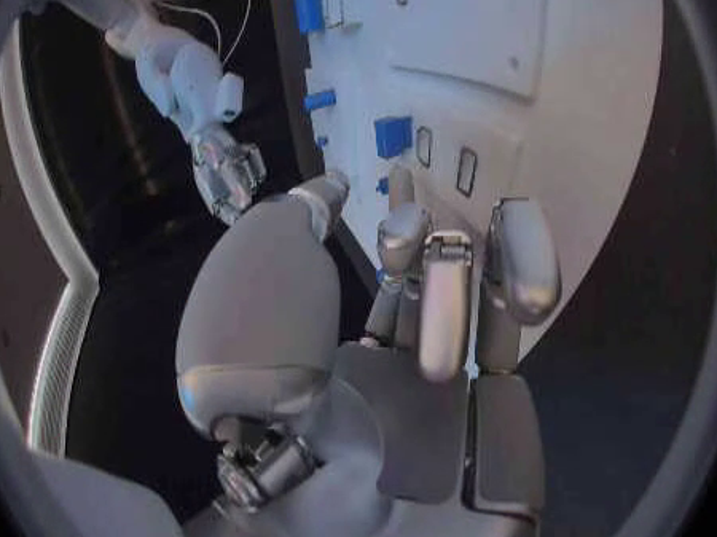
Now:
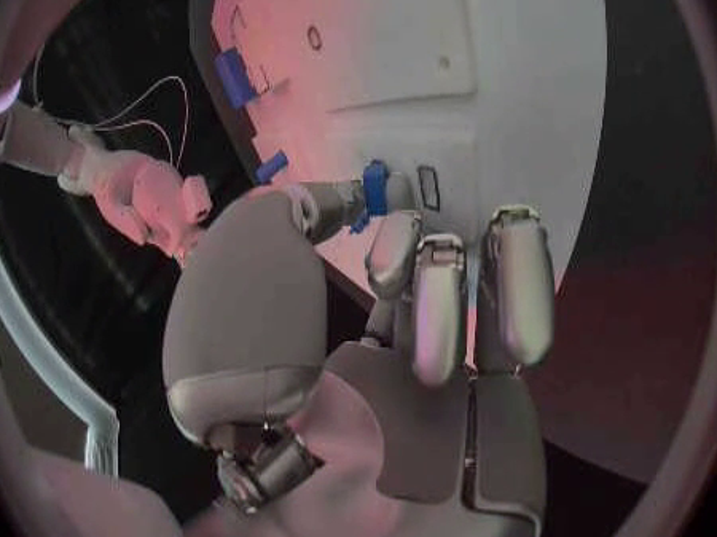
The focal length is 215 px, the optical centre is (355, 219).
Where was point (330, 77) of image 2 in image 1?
[406, 35]
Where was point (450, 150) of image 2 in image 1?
[495, 143]
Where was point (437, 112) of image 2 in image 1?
[494, 105]
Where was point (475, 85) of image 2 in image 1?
[535, 94]
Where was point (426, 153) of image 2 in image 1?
[473, 137]
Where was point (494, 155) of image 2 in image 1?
[533, 165]
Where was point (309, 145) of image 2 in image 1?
[363, 92]
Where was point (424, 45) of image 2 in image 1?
[500, 41]
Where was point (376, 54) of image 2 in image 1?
[456, 32]
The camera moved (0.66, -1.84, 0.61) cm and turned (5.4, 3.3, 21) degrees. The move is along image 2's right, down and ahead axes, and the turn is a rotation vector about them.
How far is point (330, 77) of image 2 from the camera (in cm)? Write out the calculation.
Match in image 1: (406, 35)
Lens distortion: too large to triangulate
Depth ≈ 12.2 cm
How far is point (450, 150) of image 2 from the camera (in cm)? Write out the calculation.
Match in image 1: (495, 143)
Lens distortion: too large to triangulate
Depth ≈ 9.2 cm
